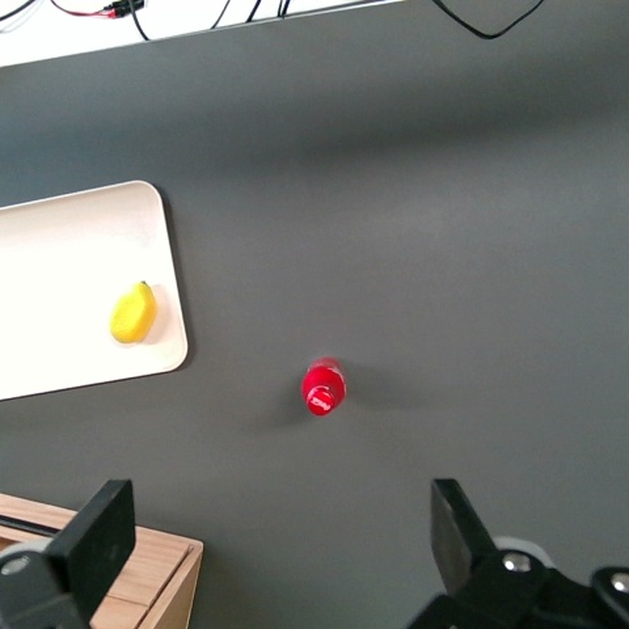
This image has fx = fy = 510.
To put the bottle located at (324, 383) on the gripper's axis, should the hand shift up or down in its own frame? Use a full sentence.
In the gripper's frame, the vertical direction toward the bottle located at (324, 383) is down.

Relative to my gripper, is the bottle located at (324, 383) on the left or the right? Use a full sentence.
With respect to the fingers, the bottle located at (324, 383) is located on the right.

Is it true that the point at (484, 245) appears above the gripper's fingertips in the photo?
Yes.

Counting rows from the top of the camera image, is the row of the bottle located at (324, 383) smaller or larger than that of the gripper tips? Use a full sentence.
The row number is smaller for the bottle located at (324, 383).

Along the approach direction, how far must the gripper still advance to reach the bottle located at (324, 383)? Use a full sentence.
The bottle located at (324, 383) lies ahead of the gripper tips, along the gripper axis, by 39.5 cm.

